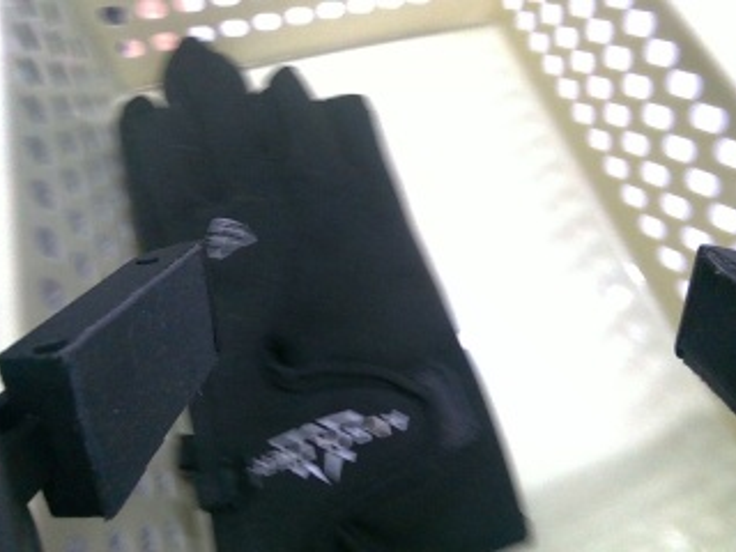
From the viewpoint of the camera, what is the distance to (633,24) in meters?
0.17

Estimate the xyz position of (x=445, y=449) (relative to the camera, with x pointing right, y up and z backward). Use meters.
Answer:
(0.025, -0.055, -0.156)

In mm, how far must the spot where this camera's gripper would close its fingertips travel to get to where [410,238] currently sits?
74

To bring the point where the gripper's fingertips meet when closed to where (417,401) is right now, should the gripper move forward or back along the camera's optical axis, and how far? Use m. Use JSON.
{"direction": "forward", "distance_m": 0.050}

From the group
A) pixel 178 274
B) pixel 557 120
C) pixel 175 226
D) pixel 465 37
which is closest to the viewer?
pixel 178 274

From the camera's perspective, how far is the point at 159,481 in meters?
0.14

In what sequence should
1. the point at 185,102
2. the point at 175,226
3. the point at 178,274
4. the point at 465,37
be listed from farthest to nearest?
the point at 465,37
the point at 185,102
the point at 175,226
the point at 178,274

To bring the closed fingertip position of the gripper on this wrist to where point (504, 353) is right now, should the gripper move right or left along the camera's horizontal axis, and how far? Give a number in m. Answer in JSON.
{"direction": "right", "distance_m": 0.037}

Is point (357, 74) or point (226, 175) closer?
point (226, 175)

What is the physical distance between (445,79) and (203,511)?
208 mm

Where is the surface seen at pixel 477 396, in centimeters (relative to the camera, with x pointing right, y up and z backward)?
(3.7, -4.1, -16.5)

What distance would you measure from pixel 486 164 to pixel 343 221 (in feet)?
0.27

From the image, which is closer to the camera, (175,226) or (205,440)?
(205,440)

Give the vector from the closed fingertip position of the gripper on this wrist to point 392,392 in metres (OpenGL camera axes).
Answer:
(-0.007, -0.041, -0.050)

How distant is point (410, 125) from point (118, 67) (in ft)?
0.41

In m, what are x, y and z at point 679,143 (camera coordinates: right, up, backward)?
(0.110, 0.047, -0.166)

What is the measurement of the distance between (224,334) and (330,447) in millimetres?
48

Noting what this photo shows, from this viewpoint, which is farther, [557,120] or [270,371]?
[557,120]

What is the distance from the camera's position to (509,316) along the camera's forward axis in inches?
7.57

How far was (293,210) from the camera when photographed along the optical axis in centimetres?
17.6

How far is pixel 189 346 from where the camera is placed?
8.4cm

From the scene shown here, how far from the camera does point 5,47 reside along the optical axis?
0.486 feet

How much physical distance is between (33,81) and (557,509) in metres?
0.21

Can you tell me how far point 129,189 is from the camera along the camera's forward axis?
19.2cm

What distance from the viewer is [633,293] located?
198 millimetres

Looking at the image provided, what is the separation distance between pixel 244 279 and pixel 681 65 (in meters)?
0.16

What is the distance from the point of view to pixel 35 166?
145 millimetres
